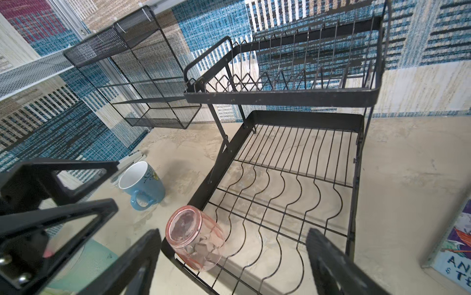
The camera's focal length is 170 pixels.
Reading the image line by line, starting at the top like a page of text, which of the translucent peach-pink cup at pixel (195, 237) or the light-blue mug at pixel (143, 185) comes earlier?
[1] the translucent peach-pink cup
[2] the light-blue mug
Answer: 2
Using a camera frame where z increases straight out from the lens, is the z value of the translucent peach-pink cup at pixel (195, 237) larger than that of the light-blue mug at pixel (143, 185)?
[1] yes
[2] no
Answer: 2
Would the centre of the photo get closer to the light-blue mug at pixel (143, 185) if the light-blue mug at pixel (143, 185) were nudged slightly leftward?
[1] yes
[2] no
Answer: 2
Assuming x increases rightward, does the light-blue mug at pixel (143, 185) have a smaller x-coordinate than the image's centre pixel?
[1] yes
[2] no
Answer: 1
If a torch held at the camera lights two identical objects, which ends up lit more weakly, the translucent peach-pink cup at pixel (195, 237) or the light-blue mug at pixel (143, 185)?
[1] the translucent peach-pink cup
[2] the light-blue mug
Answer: 2
